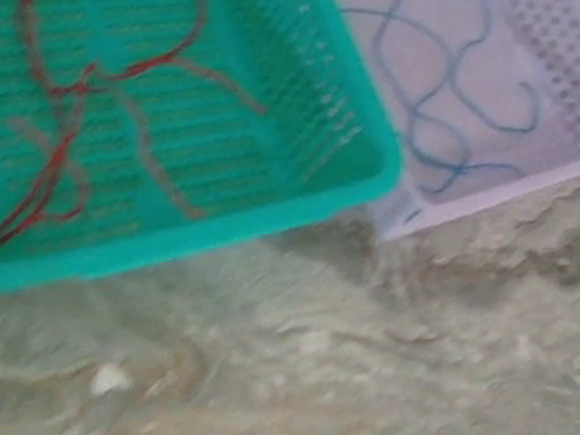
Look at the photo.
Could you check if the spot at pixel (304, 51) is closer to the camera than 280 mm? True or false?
False
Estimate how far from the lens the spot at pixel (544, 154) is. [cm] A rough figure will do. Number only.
60
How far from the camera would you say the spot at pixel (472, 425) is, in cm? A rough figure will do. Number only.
48
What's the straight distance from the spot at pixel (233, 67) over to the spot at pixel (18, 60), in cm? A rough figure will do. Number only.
15
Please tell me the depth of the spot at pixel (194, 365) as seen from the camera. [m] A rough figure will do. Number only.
0.44
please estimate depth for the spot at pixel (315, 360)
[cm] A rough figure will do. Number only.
47
